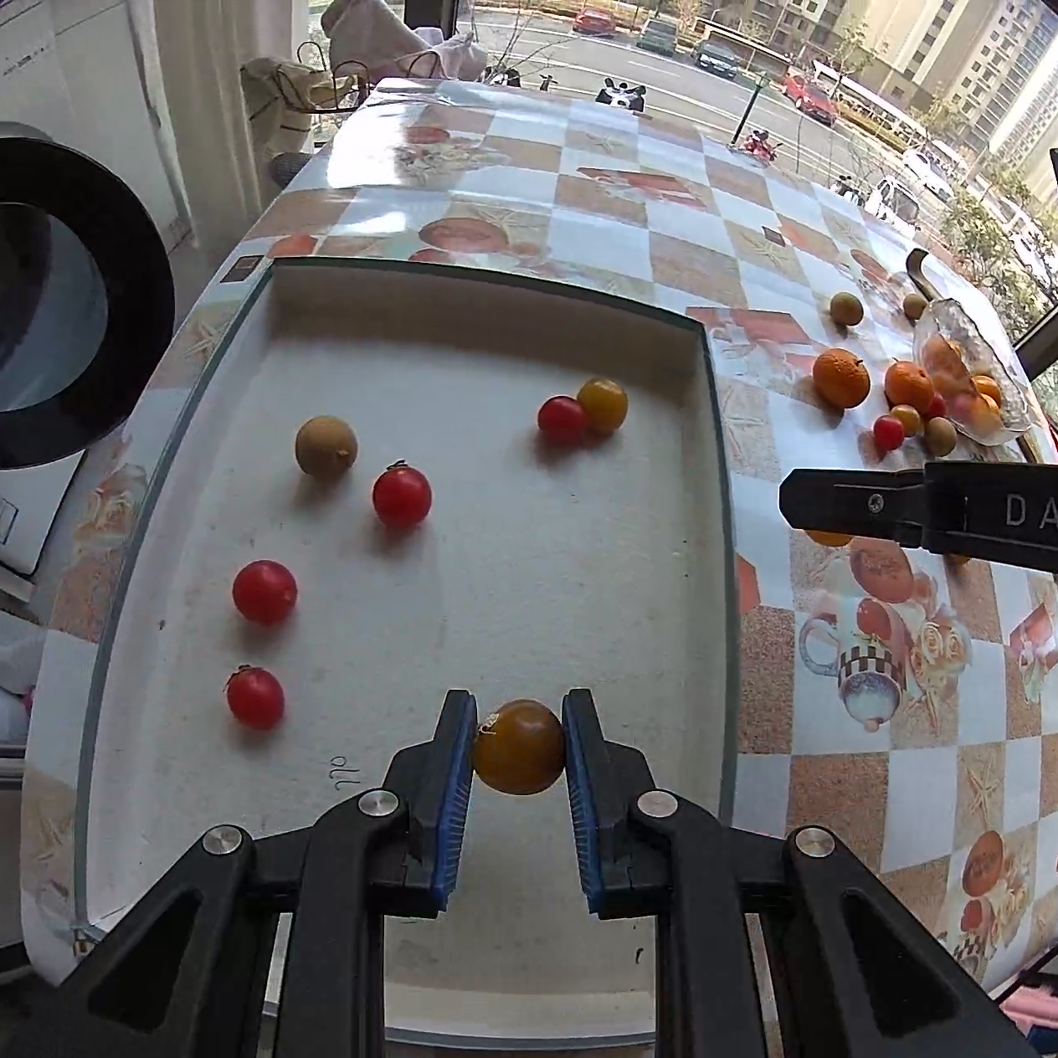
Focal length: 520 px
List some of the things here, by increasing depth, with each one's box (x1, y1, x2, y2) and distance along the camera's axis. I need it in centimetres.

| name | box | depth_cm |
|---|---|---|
| brown round fruit | [472, 699, 565, 795] | 10.7 |
| red cherry tomato | [226, 665, 285, 731] | 14.6 |
| red cherry tomato | [232, 560, 298, 625] | 15.6 |
| brown round fruit | [295, 415, 358, 480] | 17.2 |
| white rectangular tray | [78, 261, 737, 1046] | 17.4 |
| red cherry tomato | [372, 461, 432, 528] | 17.5 |
| red cherry tomato | [537, 396, 588, 446] | 19.8 |
| brown round fruit | [812, 348, 871, 410] | 23.7 |
| brown round fruit | [889, 404, 923, 438] | 24.8 |
| brown round fruit | [829, 292, 865, 326] | 27.7 |

